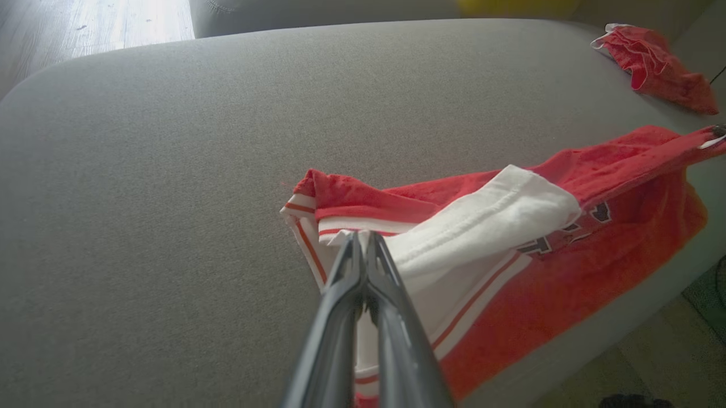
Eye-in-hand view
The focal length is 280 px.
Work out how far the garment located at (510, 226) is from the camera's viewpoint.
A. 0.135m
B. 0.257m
A.
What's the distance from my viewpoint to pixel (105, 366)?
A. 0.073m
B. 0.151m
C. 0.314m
B.
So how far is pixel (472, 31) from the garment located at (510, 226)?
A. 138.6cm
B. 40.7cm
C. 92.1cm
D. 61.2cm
B.
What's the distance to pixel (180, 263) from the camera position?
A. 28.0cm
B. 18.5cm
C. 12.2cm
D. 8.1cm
B.
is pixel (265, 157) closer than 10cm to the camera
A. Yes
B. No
B.
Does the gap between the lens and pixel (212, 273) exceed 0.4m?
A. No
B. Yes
A.
